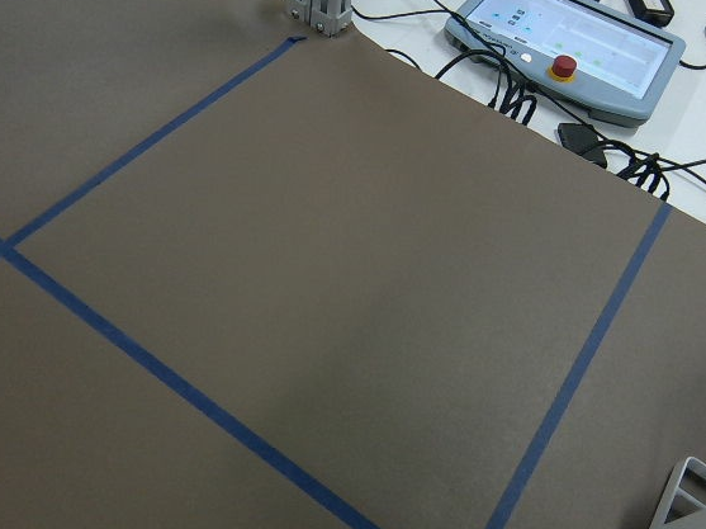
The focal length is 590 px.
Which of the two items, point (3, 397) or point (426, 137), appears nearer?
point (3, 397)

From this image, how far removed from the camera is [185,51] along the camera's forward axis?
0.588 m

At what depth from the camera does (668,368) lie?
441mm

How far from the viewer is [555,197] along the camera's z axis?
531mm

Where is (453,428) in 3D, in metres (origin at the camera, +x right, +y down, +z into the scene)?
(0.068, 0.112, 0.396)

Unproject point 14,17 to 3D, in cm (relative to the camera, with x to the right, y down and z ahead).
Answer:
(-33.3, -24.4, 58.9)

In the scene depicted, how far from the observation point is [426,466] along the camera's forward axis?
0.380 metres

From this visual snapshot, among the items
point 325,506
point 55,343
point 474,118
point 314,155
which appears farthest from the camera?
point 474,118

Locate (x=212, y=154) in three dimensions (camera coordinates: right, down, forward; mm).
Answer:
(-122, -96, 515)

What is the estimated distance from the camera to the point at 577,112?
2.468 feet

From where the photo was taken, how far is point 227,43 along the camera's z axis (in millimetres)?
602

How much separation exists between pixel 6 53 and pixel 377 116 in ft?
1.150

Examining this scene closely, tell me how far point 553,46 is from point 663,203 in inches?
13.75

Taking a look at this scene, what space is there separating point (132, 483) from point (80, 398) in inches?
2.67

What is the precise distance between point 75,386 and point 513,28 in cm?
71.0

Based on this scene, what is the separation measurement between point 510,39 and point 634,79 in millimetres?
172

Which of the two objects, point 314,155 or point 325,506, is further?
point 314,155

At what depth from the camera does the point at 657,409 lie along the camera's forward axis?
420mm

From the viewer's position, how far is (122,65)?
566mm

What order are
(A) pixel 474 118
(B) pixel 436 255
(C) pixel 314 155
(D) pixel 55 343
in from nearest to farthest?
(D) pixel 55 343, (B) pixel 436 255, (C) pixel 314 155, (A) pixel 474 118

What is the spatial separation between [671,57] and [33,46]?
2.576 ft

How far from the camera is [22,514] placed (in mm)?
341

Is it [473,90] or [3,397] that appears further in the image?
[473,90]
